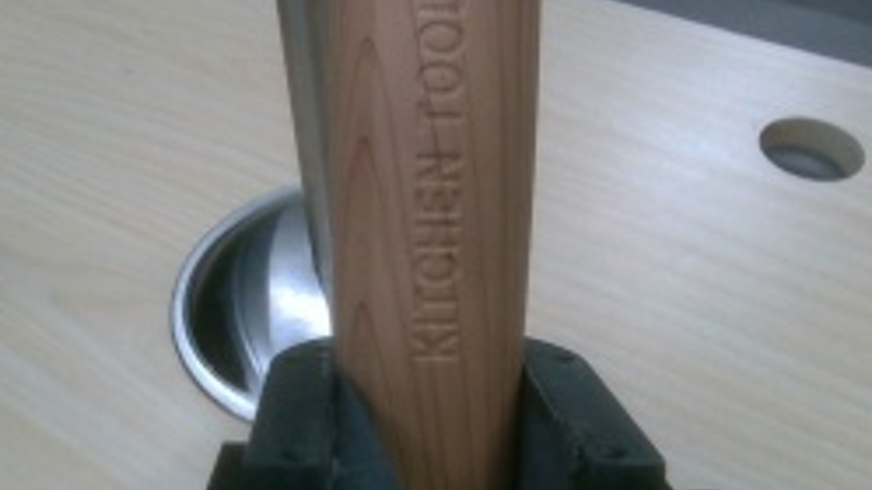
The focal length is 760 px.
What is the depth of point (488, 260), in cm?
8.7
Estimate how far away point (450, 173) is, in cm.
8.4
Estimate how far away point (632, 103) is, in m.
0.408
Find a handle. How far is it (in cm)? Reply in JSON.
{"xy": [432, 61], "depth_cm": 8.1}
